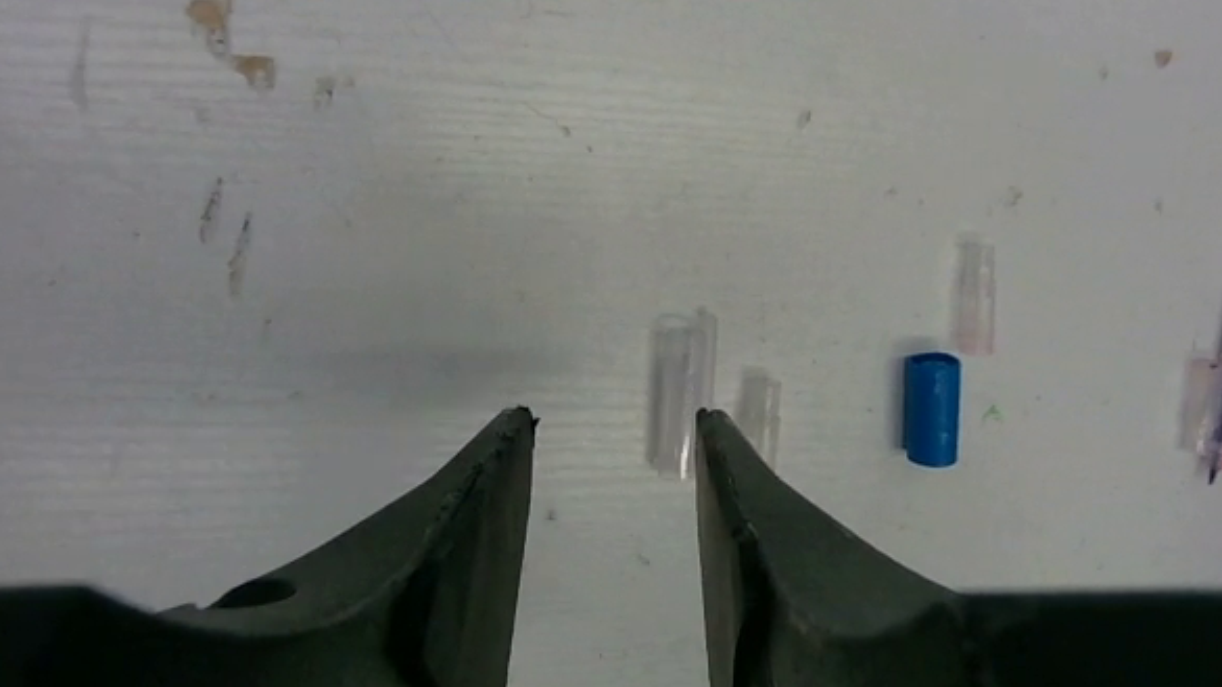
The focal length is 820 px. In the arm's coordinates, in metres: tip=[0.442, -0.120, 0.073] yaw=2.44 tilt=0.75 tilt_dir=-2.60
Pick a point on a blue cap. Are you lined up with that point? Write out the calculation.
Blue cap: pixel (934, 410)
Where the gripper would land if lowered straight down: (563, 355)
Error right in the picture ≈ 0.105 m
Error up in the picture ≈ -0.021 m
Picture right, in the arm's axes = (cos(yaw), sin(yaw)) = (cos(2.44), sin(2.44)) = (-0.764, 0.645)
Picture up, in the arm's axes = (-sin(yaw), cos(yaw)) = (-0.645, -0.764)
Move = error right × picture right + error up × picture up = 0.105 × (-0.764, 0.645) + (-0.021) × (-0.645, -0.764) = (-0.067, 0.084) m
Goal = tip + move = (0.442, -0.120) + (-0.067, 0.084) = (0.375, -0.036) m
Length of the move = √((-0.067)² + 0.084²) = 0.107 m
Lined up (within 0.02 m)? 0.107 ≥ 0.02, so no
